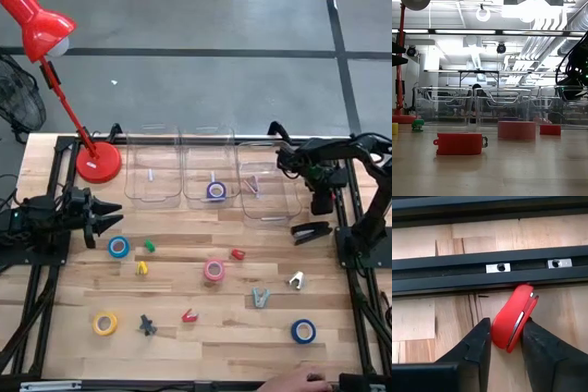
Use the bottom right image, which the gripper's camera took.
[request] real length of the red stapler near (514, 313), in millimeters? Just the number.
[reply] 41
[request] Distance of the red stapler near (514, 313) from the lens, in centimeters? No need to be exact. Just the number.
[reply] 10
